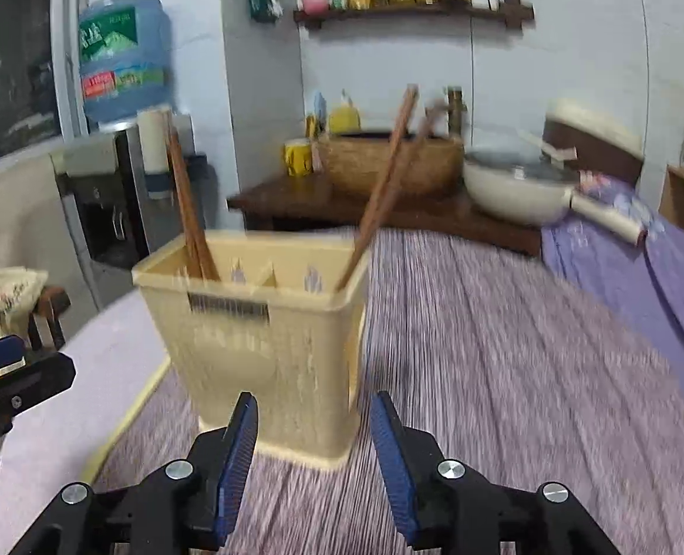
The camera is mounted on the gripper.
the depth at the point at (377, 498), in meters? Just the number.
0.221
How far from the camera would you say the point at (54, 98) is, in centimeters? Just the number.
79.2
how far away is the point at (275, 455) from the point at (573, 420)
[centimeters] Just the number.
26.8
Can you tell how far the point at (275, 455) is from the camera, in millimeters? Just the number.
253
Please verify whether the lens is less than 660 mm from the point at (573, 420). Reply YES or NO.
YES
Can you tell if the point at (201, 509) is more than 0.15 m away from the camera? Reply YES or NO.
NO
